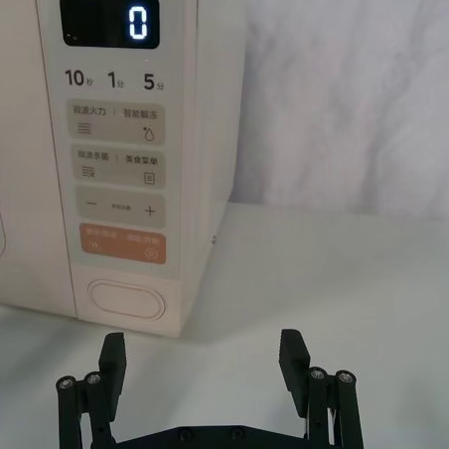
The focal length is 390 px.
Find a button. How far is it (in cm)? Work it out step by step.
Position in the image: (126, 300)
Opposite edges: (88, 292), (164, 306)
Size in the image = sqrt((164 - 88)**2 + (306 - 292)**2) = 77 px
Real size ~ 5.6 cm
Distance = focal length * real size / size in the image = 390 * 5.6 / 77 = 28.4 cm
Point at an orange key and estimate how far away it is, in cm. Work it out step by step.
Position in the image: (121, 243)
Opposite edges: (80, 236), (165, 250)
Size in the image = sqrt((165 - 80)**2 + (250 - 236)**2) = 86 px
Real size ~ 5.8 cm
Distance = focal length * real size / size in the image = 390 * 5.8 / 86 = 26.3 cm
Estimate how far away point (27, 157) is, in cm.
24.2
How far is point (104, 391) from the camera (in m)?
0.146
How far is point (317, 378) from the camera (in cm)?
14.6
